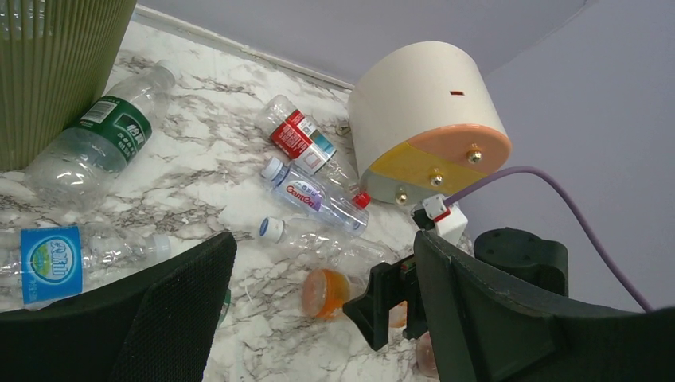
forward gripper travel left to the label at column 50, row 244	7.4 cm.
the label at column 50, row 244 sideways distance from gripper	Left: 23.7 cm.
